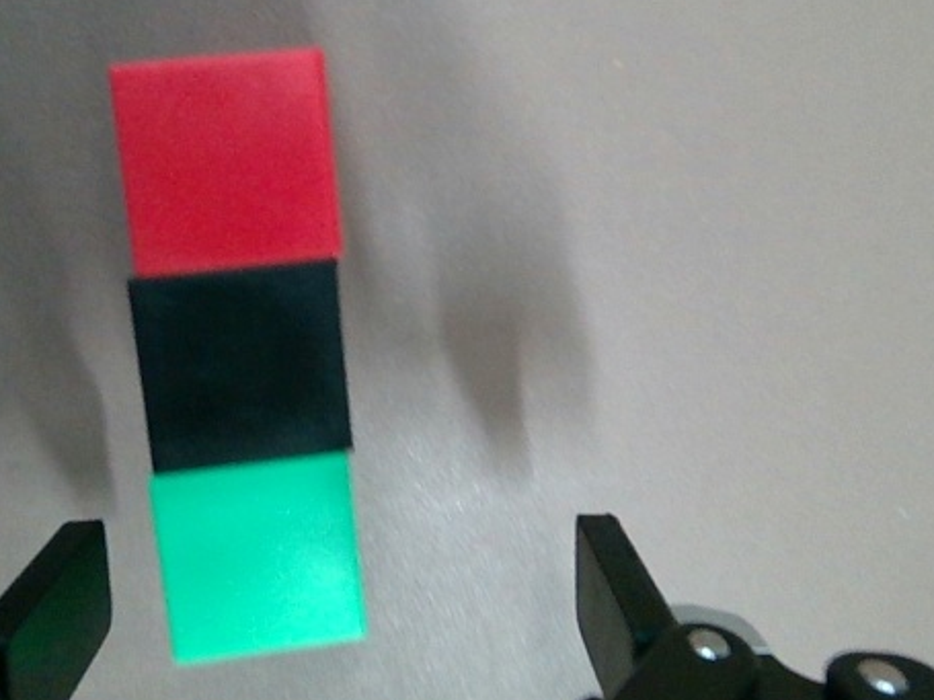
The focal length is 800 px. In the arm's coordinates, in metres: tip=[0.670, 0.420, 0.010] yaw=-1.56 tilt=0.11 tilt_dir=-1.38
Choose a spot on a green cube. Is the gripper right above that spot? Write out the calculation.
Green cube: at (255, 557)
Where the gripper would land: (342, 530)
Gap right in the picture ≈ -0.016 m
Gap up in the picture ≈ 0.008 m (measured parallel to the ground, though from here the point appears below the landing spot)
Picture right, in the arm's axes = (cos(yaw), sin(yaw)) = (cos(-1.56), sin(-1.56)) = (0.011, -1.000)
Picture up, in the arm's axes = (-sin(yaw), cos(yaw)) = (1.000, 0.011)
Move = gap right · picture right + gap up · picture up = -0.016 · (0.011, -1.000) + 0.008 · (1.000, 0.011) = (0.008, 0.016) m
New position = tip + move = (0.670, 0.420) + (0.008, 0.016) = (0.678, 0.436) m
Length of the move = √(0.008² + 0.016²) = 0.018 m
Lined up (within 0.02 m)? 0.018 < 0.02, so yes
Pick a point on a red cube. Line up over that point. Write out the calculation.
Red cube: at (226, 157)
Where the gripper would land: (342, 530)
Gap right in the picture ≈ -0.019 m
Gap up in the picture ≈ 0.077 m
Picture right, in the arm's axes = (cos(yaw), sin(yaw)) = (cos(-1.56), sin(-1.56)) = (0.011, -1.000)
Picture up, in the arm's axes = (-sin(yaw), cos(yaw)) = (1.000, 0.011)
Move = gap right · picture right + gap up · picture up = -0.019 · (0.011, -1.000) + 0.077 · (1.000, 0.011) = (0.077, 0.020) m
New position = tip + move = (0.670, 0.420) + (0.077, 0.020) = (0.747, 0.440) m
Length of the move = √(0.077² + 0.020²) = 0.080 m
Lined up to begin with (within 0.02 m)? 0.080 ≥ 0.02, so no
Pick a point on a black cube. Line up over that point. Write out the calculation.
Black cube: at (239, 362)
Where the gripper would land: (342, 530)
Gap right in the picture ≈ -0.019 m
Gap up in the picture ≈ 0.042 m
Picture right, in the arm's axes = (cos(yaw), sin(yaw)) = (cos(-1.56), sin(-1.56)) = (0.011, -1.000)
Picture up, in the arm's axes = (-sin(yaw), cos(yaw)) = (1.000, 0.011)
Move = gap right · picture right + gap up · picture up = -0.019 · (0.011, -1.000) + 0.042 · (1.000, 0.011) = (0.042, 0.019) m
New position = tip + move = (0.670, 0.420) + (0.042, 0.019) = (0.712, 0.439) m
Length of the move = √(0.042² + 0.019²) = 0.046 m
Lined up to begin with (within 0.02 m)? 0.046 ≥ 0.02, so no
